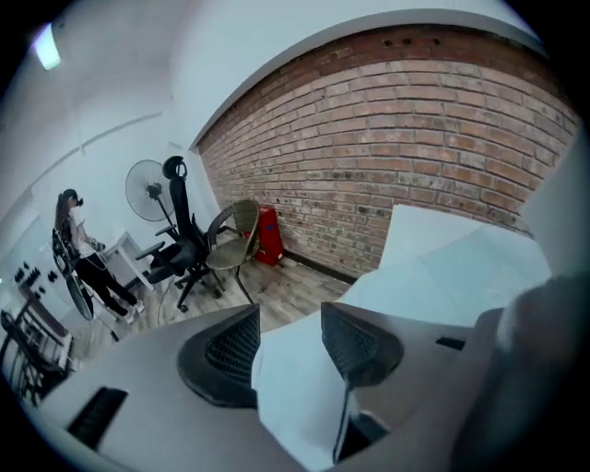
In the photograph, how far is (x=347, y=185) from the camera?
0.695 metres

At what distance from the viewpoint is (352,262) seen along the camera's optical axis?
95.2cm

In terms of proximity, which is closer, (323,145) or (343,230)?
(323,145)

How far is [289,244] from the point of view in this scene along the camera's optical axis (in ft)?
4.511

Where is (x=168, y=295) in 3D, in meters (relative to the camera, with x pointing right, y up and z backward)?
(-1.470, -0.690, -1.244)

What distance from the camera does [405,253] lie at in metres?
0.224

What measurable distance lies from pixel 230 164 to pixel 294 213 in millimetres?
936

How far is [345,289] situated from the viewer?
1033 millimetres

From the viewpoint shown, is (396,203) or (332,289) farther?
(332,289)

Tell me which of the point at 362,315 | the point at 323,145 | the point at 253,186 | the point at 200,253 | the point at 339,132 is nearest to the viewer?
the point at 362,315

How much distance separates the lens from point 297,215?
106.7 centimetres

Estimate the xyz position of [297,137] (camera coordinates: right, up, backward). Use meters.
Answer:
(0.024, 0.583, -0.716)

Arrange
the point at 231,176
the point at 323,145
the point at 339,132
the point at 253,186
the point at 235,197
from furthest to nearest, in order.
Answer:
the point at 235,197 > the point at 231,176 > the point at 253,186 > the point at 323,145 > the point at 339,132

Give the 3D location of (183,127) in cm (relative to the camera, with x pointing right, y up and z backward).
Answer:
(-146.5, 147.2, -128.9)

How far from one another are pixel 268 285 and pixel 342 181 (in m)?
1.028

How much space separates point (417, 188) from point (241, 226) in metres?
1.242

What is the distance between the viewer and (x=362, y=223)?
748 mm

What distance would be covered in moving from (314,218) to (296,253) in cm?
50.7

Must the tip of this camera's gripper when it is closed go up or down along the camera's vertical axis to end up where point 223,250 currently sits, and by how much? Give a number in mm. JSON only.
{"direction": "down", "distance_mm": 56}

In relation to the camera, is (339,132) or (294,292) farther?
(294,292)

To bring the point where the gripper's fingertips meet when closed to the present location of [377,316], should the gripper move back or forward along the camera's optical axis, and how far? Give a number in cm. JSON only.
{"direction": "back", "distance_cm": 4.0}

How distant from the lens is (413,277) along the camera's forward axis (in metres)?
0.173

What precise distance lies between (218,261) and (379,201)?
109.8 centimetres

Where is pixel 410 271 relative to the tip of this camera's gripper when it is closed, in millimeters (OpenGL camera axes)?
(183, -3, -74)

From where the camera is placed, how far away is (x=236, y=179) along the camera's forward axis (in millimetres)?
1378

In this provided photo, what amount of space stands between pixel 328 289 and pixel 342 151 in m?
0.970

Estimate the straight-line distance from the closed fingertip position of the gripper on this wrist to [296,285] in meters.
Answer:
1.118
